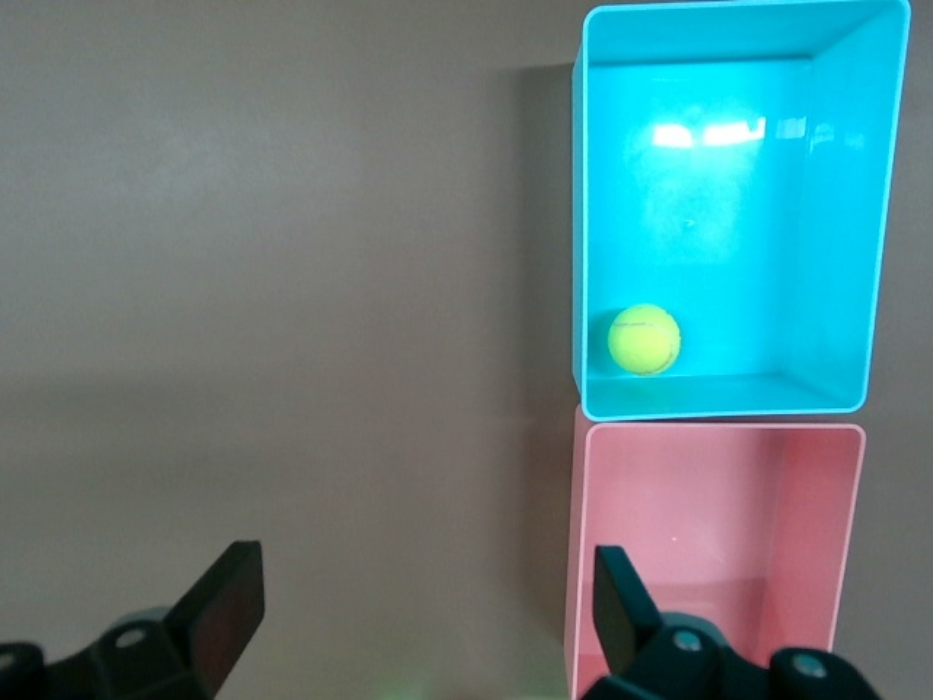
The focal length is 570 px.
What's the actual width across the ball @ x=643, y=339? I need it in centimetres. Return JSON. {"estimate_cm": 6.6}
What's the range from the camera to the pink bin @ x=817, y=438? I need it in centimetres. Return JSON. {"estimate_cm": 53.6}
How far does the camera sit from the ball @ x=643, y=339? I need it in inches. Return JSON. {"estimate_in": 19.8}
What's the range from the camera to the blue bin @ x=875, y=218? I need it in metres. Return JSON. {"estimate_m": 0.444}
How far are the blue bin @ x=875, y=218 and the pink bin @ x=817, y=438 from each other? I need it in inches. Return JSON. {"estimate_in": 8.3}
